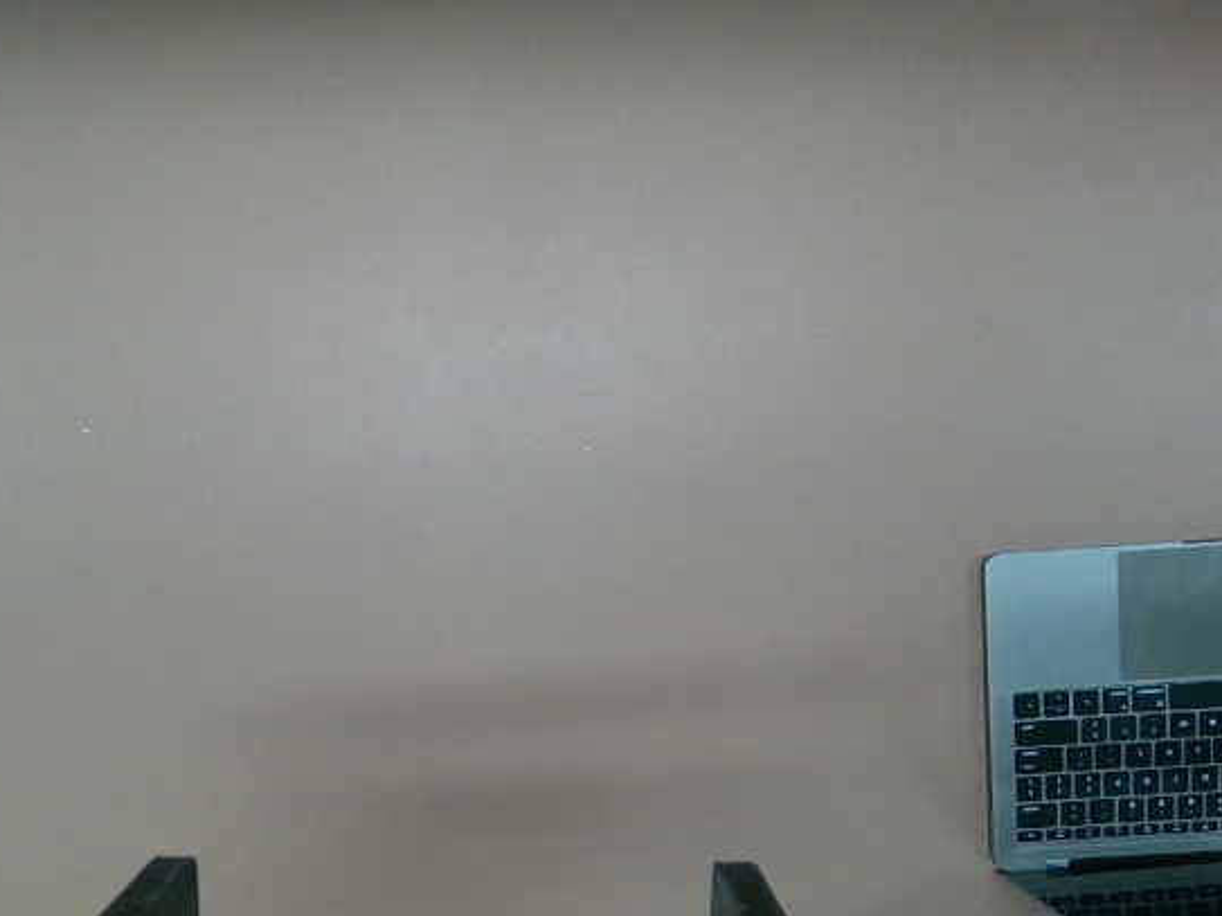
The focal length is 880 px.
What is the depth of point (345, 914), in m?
0.581
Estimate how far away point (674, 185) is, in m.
0.549
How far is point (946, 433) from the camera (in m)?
0.556
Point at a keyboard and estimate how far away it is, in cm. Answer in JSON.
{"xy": [1119, 764], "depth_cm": 56.1}
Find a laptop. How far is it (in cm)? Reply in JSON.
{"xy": [1103, 635], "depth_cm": 55.7}
